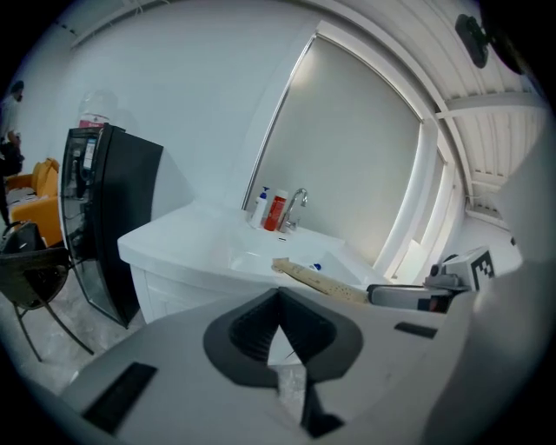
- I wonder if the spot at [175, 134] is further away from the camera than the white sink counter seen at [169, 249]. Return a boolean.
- True
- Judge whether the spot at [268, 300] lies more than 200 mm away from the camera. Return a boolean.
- False
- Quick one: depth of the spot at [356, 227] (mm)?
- About 1107 mm
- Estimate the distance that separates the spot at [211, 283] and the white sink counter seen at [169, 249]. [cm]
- About 13 cm
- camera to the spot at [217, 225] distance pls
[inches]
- About 21 in
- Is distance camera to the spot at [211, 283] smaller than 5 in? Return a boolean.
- False
